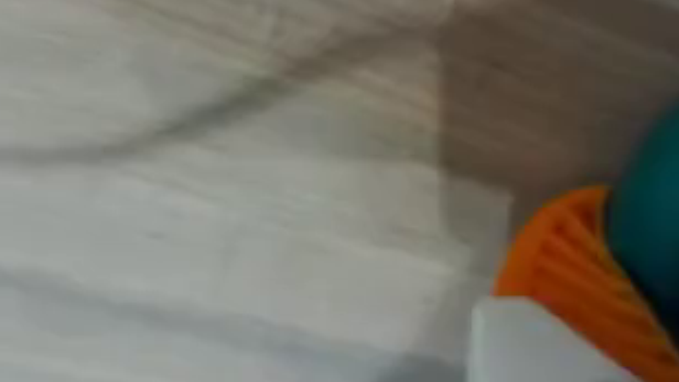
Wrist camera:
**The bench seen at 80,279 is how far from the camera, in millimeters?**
207mm.

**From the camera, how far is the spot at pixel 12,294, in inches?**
8in.

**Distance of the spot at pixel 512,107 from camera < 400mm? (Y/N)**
Y.

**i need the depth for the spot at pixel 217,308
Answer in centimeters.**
21cm.

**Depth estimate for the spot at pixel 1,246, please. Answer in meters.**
0.20m.

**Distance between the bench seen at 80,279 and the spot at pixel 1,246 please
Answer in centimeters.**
2cm.

